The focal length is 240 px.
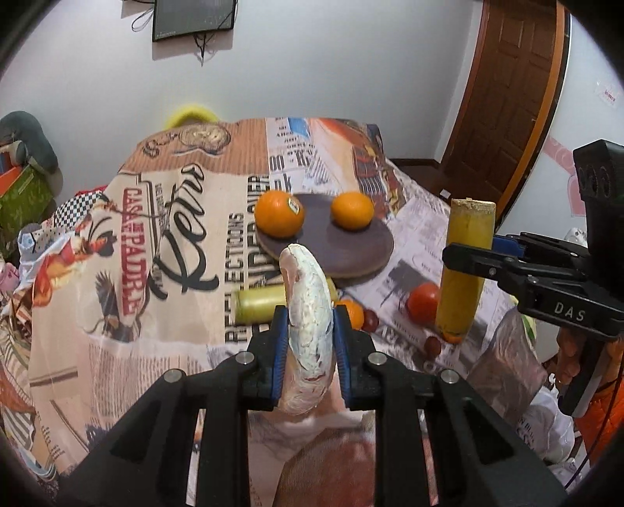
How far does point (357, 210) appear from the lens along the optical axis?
0.34m

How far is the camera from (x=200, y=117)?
1016mm

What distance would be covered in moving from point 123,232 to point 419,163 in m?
2.30

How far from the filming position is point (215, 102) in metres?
1.02

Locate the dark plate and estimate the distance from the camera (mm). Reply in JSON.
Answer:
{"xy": [367, 250], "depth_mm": 330}

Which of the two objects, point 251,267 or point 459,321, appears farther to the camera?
point 251,267

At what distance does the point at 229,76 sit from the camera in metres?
0.94

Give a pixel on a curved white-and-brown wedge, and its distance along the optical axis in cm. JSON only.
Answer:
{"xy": [310, 324], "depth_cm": 10.3}

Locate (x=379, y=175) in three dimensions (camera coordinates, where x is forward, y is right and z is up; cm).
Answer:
(49.7, 14.7, 16.7)

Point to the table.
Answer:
(78, 296)

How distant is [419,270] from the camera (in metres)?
0.33

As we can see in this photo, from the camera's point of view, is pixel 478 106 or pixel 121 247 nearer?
pixel 121 247

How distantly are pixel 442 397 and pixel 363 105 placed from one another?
1.71 m

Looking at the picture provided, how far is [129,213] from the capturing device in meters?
0.30

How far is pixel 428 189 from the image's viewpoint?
5.695 feet

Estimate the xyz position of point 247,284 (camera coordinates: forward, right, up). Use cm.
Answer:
(27.0, -7.6, -3.8)

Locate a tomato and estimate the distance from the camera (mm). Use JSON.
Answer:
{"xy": [423, 302], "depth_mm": 247}

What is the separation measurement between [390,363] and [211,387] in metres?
0.06

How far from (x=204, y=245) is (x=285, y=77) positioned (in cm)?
122.1

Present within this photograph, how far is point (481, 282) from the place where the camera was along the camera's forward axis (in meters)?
0.14

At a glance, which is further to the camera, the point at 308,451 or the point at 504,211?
the point at 504,211
